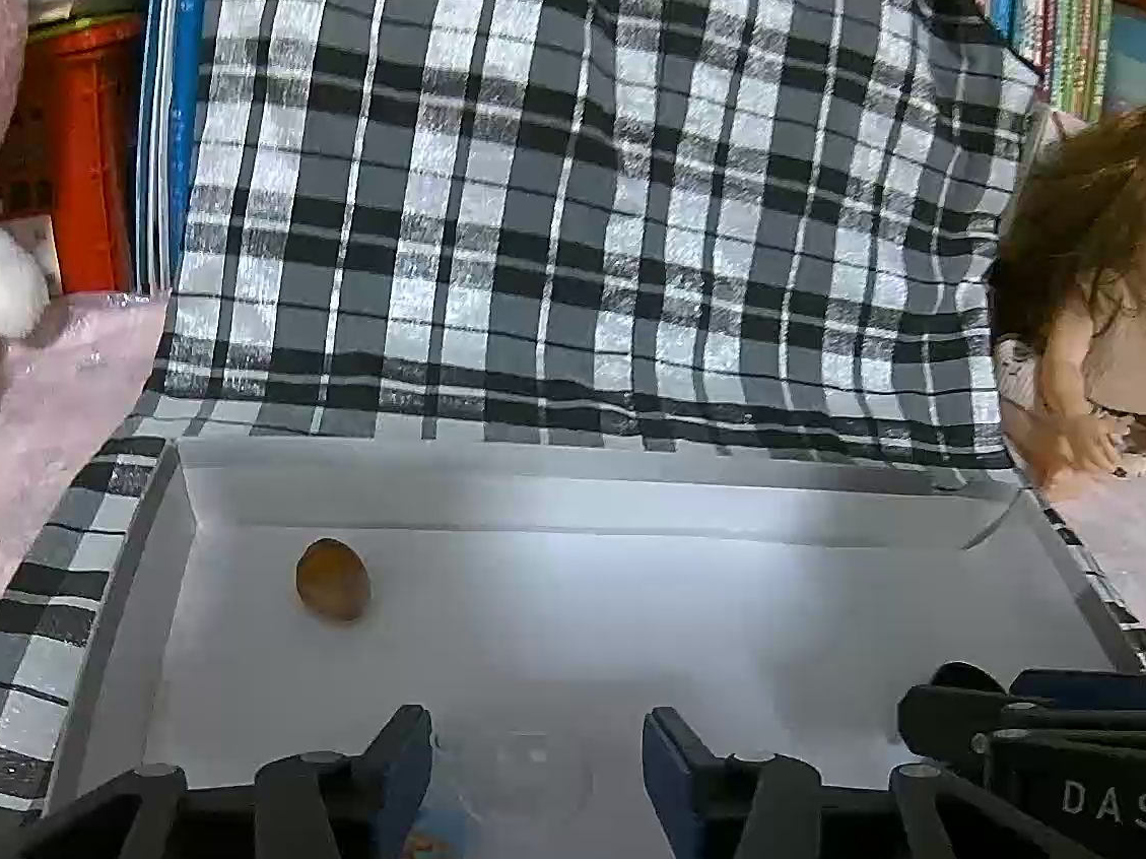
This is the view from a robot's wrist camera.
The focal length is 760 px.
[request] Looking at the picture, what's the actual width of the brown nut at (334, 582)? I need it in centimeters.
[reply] ~2.2cm
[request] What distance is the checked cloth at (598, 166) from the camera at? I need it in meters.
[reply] ~0.283m
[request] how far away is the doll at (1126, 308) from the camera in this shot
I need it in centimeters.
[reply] ~31.6cm
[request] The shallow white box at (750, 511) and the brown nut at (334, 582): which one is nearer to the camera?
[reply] The brown nut
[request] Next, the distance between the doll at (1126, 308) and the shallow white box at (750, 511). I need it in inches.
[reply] ~11.7in
